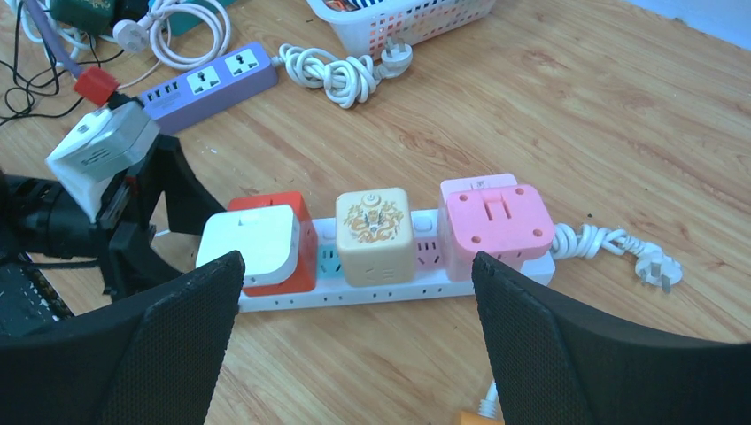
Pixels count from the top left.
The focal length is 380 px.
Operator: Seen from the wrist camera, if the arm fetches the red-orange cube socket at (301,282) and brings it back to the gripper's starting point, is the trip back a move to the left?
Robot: no
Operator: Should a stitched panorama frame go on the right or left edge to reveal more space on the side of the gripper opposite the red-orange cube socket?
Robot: right
